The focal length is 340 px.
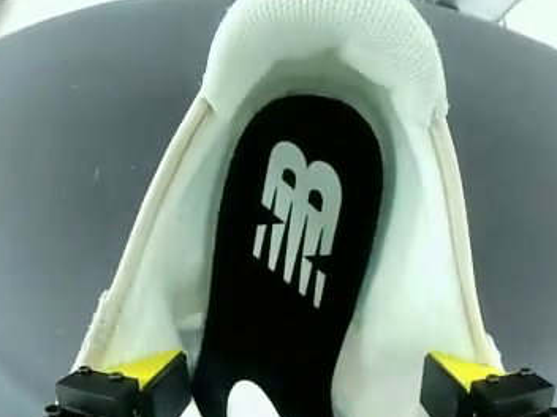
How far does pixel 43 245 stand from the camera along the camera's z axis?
17.9 cm

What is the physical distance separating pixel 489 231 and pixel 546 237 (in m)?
0.045

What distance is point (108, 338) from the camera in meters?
0.082

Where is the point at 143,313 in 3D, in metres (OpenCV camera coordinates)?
(-0.040, 0.030, 0.089)

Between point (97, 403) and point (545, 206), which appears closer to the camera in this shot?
point (97, 403)

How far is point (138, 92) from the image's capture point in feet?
0.571

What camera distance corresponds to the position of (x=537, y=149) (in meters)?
0.154

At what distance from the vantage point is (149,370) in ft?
0.268

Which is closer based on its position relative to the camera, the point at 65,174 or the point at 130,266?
the point at 130,266

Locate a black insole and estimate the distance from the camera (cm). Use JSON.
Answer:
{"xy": [293, 240], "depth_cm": 12.5}

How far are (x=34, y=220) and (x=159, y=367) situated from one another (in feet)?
0.543

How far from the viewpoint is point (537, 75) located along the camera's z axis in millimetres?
154

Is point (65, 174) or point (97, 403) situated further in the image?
point (65, 174)

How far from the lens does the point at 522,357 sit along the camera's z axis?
151 mm

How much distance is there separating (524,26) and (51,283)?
4.785 ft

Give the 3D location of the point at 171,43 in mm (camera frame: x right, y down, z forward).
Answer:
(-64, -98, 173)

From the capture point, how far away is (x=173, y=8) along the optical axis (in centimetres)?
17.4

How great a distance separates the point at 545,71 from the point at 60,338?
0.366 metres
